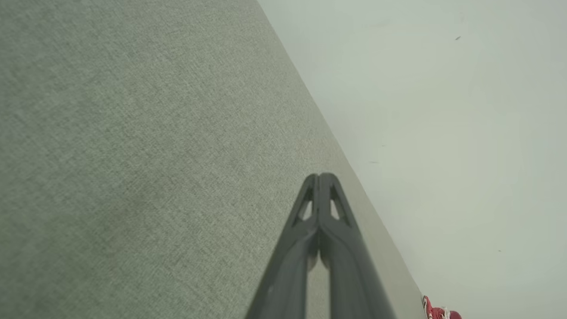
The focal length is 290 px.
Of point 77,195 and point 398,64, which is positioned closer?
point 77,195

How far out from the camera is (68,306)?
12.3cm

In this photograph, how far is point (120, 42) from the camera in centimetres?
19.3

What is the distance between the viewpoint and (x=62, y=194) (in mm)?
137

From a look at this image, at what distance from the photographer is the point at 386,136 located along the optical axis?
2.074ft

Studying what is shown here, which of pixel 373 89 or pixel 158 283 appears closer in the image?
pixel 158 283

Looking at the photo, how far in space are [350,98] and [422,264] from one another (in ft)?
1.765

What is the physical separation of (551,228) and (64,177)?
94.7 cm

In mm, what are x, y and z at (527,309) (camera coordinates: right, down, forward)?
(771, 475, 786)

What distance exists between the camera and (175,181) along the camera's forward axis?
18.4cm

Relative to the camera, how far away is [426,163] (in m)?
0.640

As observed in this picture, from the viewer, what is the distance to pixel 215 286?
17.8 centimetres

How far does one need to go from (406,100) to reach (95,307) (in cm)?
60.2

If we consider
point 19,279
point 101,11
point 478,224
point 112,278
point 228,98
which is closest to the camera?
point 19,279

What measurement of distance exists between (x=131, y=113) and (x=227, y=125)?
78mm

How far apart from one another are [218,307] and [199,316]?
0.53 inches

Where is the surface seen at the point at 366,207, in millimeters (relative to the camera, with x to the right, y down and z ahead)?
(141, 81, 471)

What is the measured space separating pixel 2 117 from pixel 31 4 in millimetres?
69

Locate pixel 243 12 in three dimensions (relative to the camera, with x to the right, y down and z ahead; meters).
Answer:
(-0.050, -0.189, 0.384)

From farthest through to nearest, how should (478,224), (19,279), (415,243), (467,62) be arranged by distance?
(415,243)
(478,224)
(467,62)
(19,279)

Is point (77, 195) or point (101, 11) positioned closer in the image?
point (77, 195)

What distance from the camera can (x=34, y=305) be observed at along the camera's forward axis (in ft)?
0.378

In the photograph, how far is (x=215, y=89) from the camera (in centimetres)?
25.3
